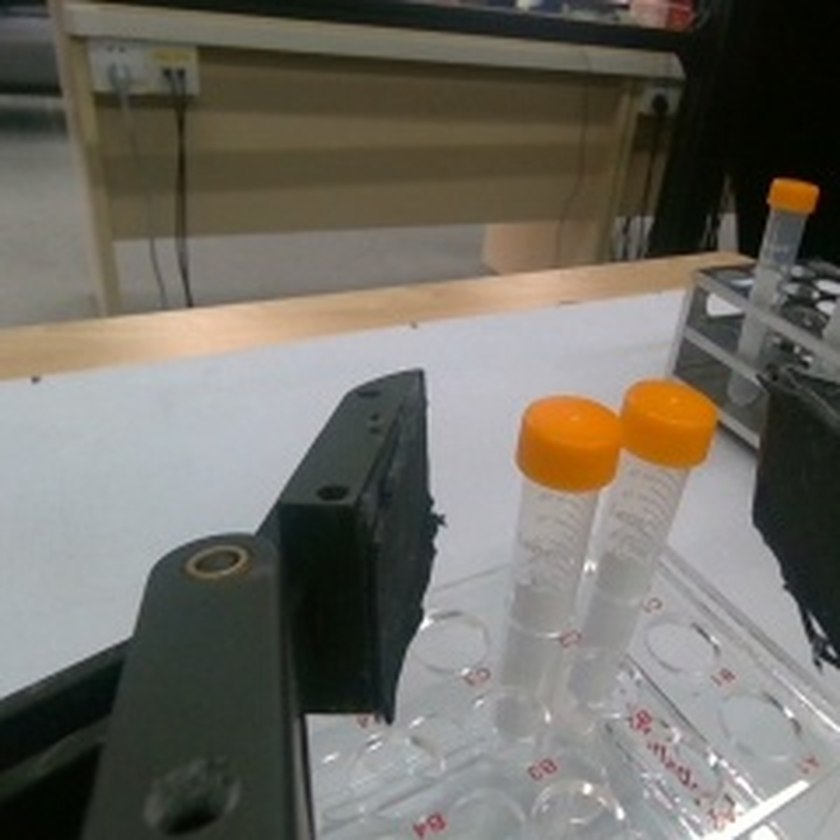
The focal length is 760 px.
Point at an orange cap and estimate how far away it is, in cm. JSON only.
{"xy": [572, 428], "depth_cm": 15.0}
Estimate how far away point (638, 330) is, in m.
0.503
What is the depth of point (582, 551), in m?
0.165
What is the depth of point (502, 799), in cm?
13.8
